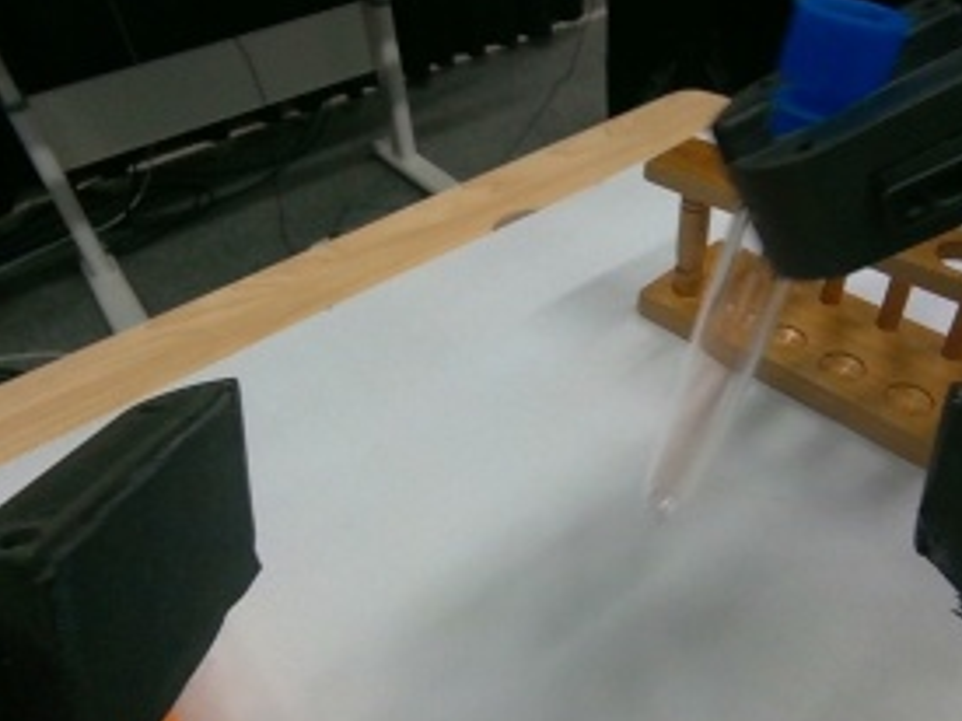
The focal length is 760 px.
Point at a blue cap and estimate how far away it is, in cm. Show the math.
Location: (844, 29)
Edges: (780, 57), (882, 83)
Size in pixels = sqrt((882 - 780)^2 + (83 - 57)^2) = 105 px
Actual size: about 1.5 cm
Distance from the camera = focal length * actual size / size in pixels = 760 * 1.5 / 105 = 10.9 cm
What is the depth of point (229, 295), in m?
0.47
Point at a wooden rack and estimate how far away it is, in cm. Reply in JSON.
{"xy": [855, 362], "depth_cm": 33.6}
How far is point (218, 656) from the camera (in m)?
0.27
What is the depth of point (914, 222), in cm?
11.2
